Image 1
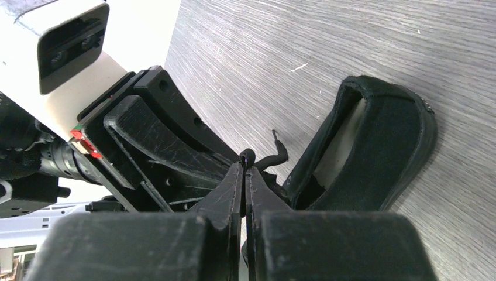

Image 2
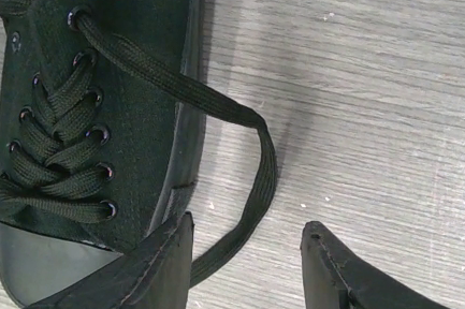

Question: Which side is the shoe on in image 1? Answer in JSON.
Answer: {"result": "right"}

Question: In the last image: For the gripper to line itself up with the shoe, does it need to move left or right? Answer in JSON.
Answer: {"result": "left"}

